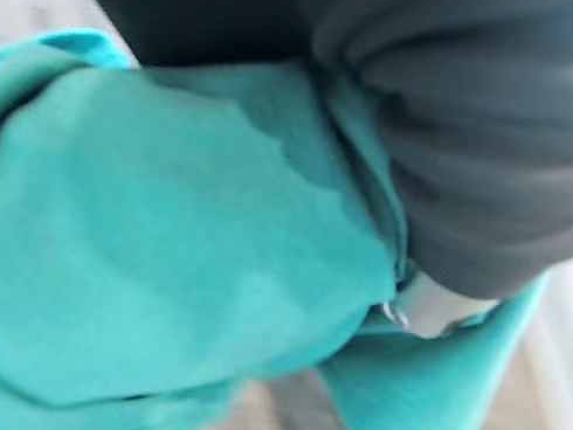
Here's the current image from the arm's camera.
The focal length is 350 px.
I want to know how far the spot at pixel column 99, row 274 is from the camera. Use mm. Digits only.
88
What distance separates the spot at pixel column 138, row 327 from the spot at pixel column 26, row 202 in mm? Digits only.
41
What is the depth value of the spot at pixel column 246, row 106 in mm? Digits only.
87
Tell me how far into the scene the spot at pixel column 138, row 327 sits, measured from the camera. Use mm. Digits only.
93
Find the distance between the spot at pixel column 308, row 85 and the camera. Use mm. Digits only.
88
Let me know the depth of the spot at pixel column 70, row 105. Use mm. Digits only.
87
